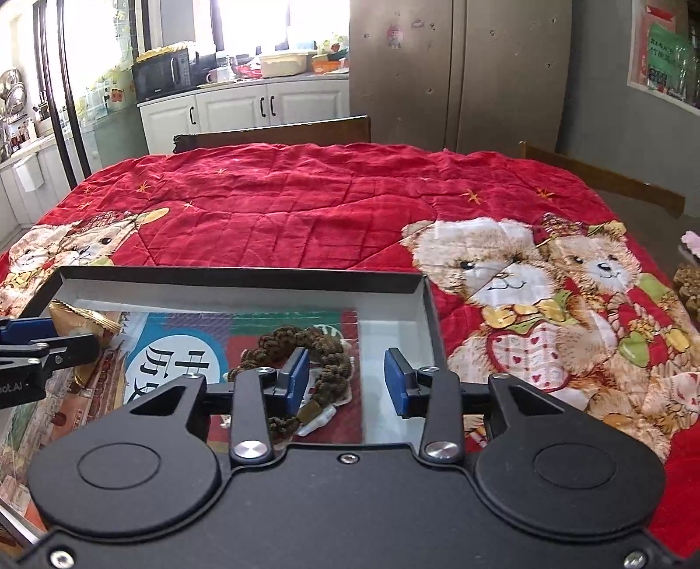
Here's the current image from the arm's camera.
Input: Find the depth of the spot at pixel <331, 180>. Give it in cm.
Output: 39.0 centimeters
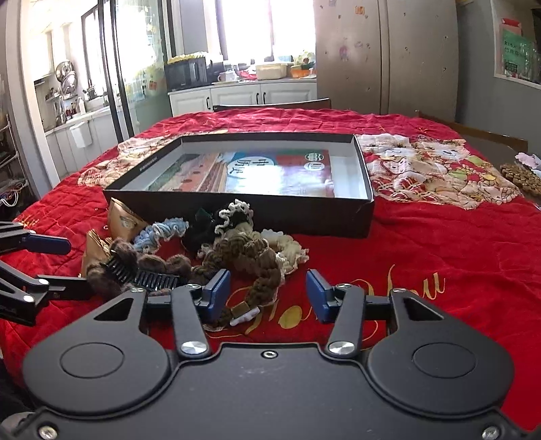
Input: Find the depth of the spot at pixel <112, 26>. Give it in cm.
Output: 126.4 centimeters
